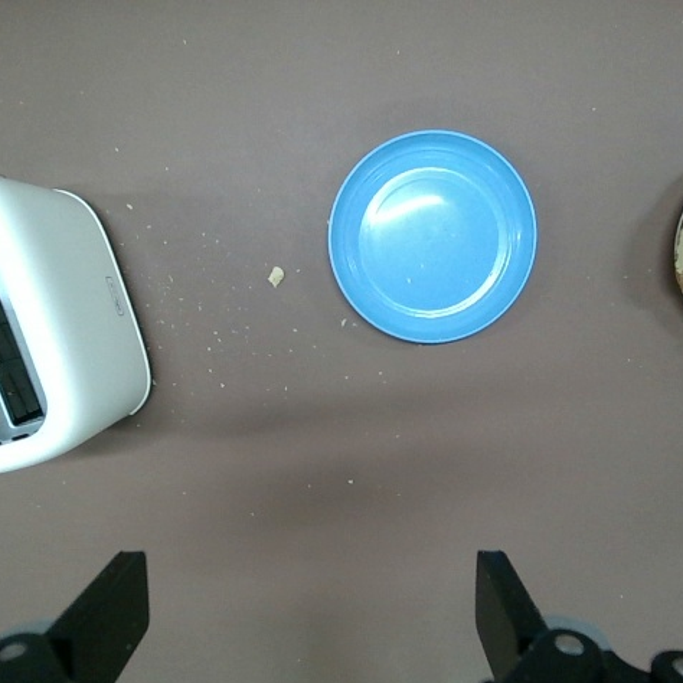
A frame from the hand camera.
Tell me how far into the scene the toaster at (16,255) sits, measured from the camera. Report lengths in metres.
Roughly 0.395 m
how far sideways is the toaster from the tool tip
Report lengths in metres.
Left by 0.227 m
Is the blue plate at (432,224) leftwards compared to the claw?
Nope
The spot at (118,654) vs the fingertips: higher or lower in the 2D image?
Lower
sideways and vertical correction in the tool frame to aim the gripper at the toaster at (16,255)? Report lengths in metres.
Left by 0.227 m and up by 0.110 m
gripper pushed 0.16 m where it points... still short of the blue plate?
Yep
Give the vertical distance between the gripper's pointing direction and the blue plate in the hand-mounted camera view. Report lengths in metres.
Up by 0.152 m
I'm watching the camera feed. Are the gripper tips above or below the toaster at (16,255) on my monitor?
Below
